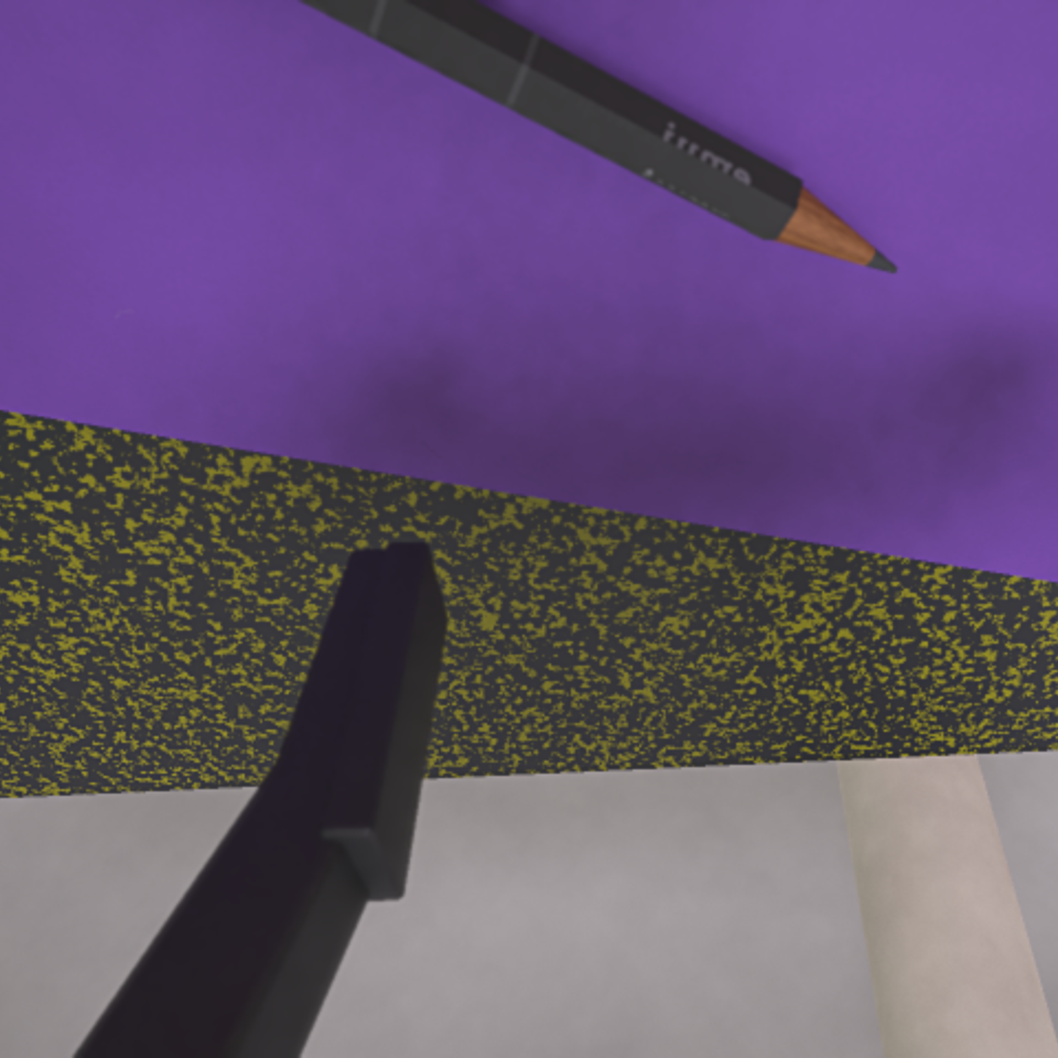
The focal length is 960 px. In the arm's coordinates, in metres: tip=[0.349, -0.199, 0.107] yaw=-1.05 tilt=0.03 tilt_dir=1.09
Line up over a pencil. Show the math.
Pencil: at (607, 117)
Where the gripper would land: (756, 325)
Error right in the picture ≈ -0.022 m
Error up in the picture ≈ 0.038 m
Picture right, in the arm's axes = (cos(yaw), sin(yaw)) = (cos(-1.05), sin(-1.05)) = (0.498, -0.867)
Picture up, in the arm's axes = (-sin(yaw), cos(yaw)) = (0.867, 0.498)
Move = error right × picture right + error up × picture up = -0.022 × (0.498, -0.867) + 0.038 × (0.867, 0.498) = (0.022, 0.038) m
Target = tip + move = (0.349, -0.199) + (0.022, 0.038) = (0.371, -0.161) m
Distance to move = √(0.022² + 0.038²) = 0.044 m
Lined up already (within 0.02 m)? 0.044 ≥ 0.02, so no
